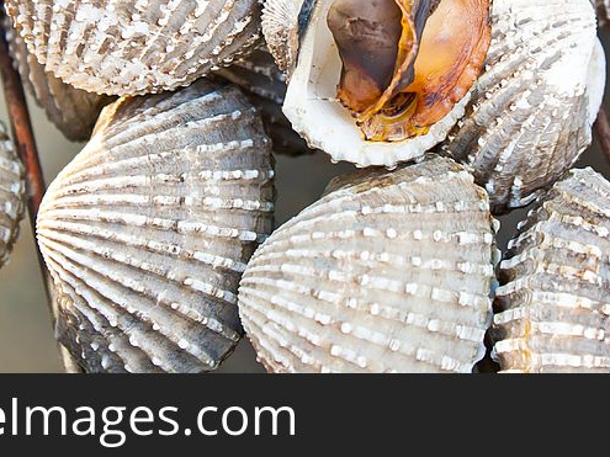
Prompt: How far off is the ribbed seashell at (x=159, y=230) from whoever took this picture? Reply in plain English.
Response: The ribbed seashell at (x=159, y=230) lies at roughly 205 mm from the camera.

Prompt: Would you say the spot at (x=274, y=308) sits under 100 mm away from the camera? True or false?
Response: False

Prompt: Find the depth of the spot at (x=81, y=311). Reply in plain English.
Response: The spot at (x=81, y=311) appears at a camera distance of 207 mm.

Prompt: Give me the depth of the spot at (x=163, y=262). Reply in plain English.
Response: The depth of the spot at (x=163, y=262) is 205 mm.

